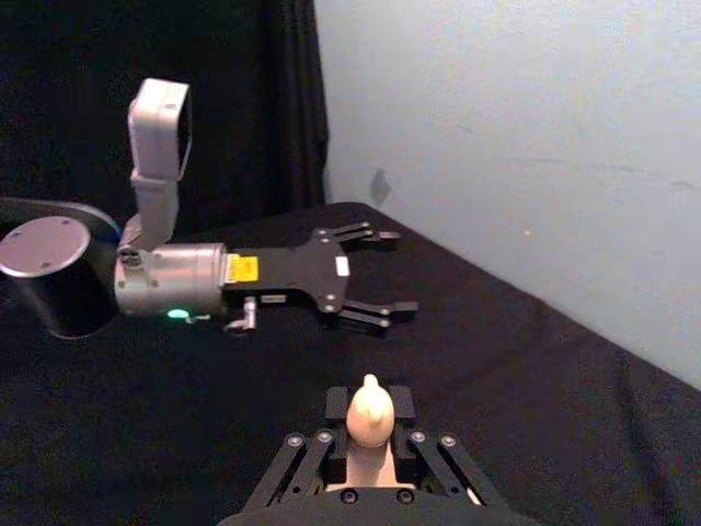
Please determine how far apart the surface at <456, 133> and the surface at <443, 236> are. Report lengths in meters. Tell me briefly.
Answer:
Straight line: 0.157 metres.
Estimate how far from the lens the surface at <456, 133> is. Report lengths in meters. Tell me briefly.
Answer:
0.587 metres.
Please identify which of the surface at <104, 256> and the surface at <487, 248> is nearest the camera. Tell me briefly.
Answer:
The surface at <104, 256>, by the look of it.
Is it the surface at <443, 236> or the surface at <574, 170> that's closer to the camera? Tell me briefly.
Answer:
the surface at <574, 170>
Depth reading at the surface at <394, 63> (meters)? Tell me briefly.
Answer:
Maybe 0.660 metres.
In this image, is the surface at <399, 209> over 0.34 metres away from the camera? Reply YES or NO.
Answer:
YES
